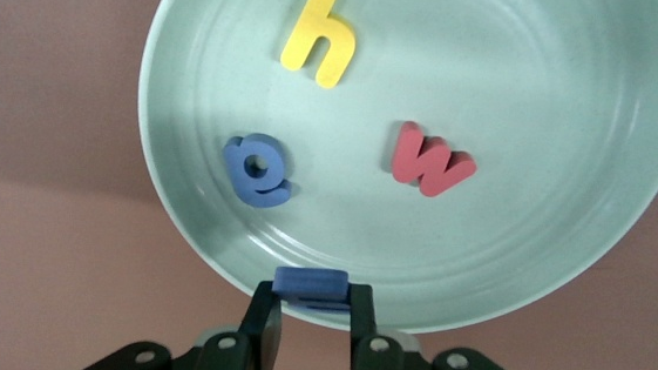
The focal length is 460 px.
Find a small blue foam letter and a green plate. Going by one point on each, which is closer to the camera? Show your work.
Small blue foam letter: pixel (311, 286), depth ≈ 14.2 cm
Green plate: pixel (527, 40), depth ≈ 17.0 cm
Compare the depths: 14.2 < 17.0
Closer to the camera: small blue foam letter
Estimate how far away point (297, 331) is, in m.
0.260
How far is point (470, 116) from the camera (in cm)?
18.6
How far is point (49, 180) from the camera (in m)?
0.207
